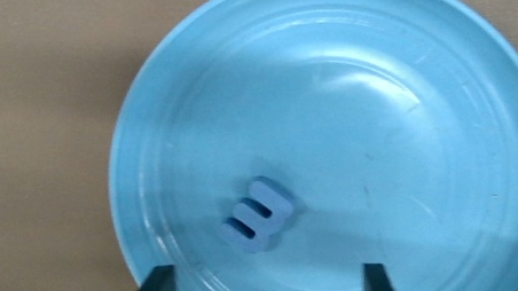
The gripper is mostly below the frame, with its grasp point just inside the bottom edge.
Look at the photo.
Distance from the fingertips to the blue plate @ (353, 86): 9 centimetres.
